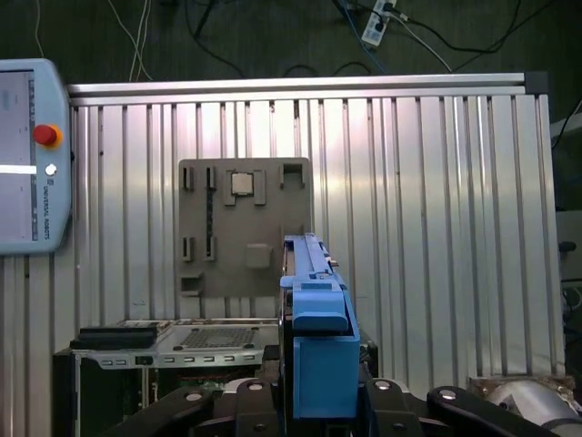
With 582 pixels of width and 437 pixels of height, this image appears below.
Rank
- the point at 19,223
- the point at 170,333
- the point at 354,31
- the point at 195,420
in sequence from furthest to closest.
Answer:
the point at 354,31 → the point at 19,223 → the point at 170,333 → the point at 195,420

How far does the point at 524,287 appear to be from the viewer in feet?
1.895

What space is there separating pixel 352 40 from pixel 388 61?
170mm

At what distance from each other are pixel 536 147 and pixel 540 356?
0.340m

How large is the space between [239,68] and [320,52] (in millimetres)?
332

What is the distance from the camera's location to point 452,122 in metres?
0.590

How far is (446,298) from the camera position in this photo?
0.576 m

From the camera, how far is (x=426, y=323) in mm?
574

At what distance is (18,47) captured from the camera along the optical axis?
4.785 feet

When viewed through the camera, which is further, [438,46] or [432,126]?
[438,46]

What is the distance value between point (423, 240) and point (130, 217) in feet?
1.548

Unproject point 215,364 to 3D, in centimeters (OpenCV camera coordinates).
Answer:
(-8.0, 15.5, 39.3)

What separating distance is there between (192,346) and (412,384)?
36.3cm

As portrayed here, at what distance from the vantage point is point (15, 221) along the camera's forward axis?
0.541 meters

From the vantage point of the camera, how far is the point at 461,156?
1.927 feet

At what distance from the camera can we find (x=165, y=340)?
1.447 feet

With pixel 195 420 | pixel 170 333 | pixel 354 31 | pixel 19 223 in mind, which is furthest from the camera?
pixel 354 31

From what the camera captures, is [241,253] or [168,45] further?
[168,45]

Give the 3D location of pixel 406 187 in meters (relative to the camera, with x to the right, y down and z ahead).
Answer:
(0.191, -0.058, 0.585)

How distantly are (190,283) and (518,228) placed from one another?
53.0 centimetres

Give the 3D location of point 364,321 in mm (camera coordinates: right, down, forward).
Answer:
(120, 157, 573)

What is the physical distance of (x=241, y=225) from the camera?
0.567 metres

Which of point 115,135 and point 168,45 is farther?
point 168,45
